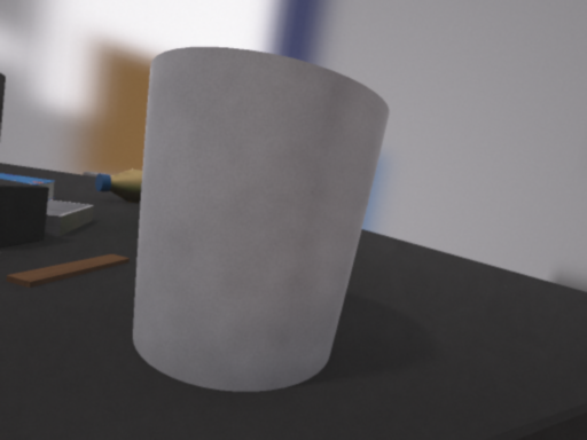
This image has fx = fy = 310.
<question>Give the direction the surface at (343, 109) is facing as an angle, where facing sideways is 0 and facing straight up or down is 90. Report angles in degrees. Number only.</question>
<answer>2</answer>
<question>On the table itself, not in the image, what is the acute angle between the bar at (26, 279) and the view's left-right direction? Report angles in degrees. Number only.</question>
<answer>78</answer>
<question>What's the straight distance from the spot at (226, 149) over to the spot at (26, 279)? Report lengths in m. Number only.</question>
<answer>0.138</answer>
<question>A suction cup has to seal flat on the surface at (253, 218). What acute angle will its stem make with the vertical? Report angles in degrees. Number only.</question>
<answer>87</answer>
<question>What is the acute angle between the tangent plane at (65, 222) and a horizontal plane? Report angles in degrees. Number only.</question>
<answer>90</answer>
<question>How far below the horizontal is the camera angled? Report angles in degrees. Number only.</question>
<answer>5</answer>
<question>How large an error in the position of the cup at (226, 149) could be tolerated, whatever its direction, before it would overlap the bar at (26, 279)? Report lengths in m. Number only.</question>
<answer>0.060</answer>
